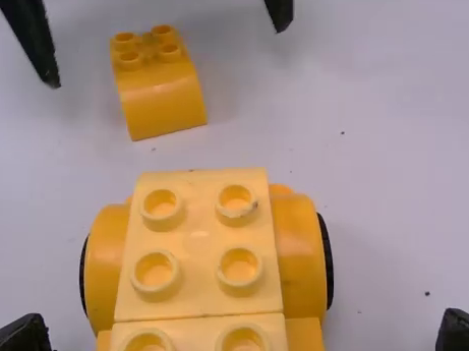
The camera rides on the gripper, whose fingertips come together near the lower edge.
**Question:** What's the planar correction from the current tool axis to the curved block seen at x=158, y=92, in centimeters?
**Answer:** Left by 3.4 centimeters; up by 3.8 centimeters.

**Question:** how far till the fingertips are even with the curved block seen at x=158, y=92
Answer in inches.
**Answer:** Approx. 3.4 inches.

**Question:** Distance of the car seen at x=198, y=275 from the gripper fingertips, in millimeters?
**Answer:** Approx. 23 millimeters.

